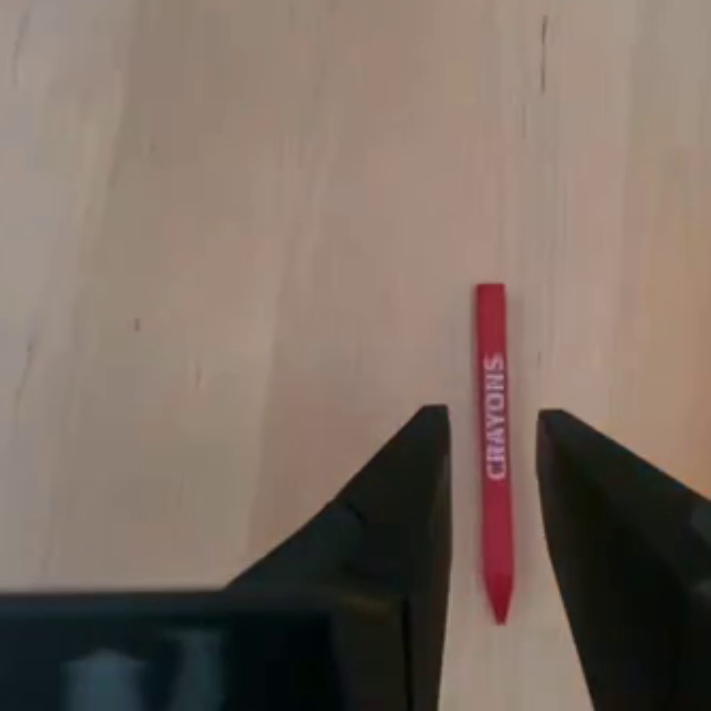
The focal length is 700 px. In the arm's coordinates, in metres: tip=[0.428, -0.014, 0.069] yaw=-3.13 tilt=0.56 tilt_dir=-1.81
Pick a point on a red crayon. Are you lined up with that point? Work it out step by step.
Red crayon: at (492, 370)
Going straight down, the gripper lands at: (433, 445)
Offset right in the image ~ 0.014 m
Offset up in the image ~ 0.020 m
Image right, in the arm's axes = (cos(yaw), sin(yaw)) = (cos(-3.13), sin(-3.13)) = (-1.000, -0.012)
Image up, in the arm's axes = (-sin(yaw), cos(yaw)) = (0.012, -1.000)
Move = offset right * image right + offset up * image up = 0.014 * (-1.000, -0.012) + 0.020 * (0.012, -1.000) = (-0.014, -0.020) m
Target = tip + move = (0.428, -0.014) + (-0.014, -0.020) = (0.414, -0.034) m
Length of the move = sqrt((-0.014)**2 + (-0.020)**2) = 0.024 m
Lined up (within 0.02 m)? 0.024 >= 0.02, so no
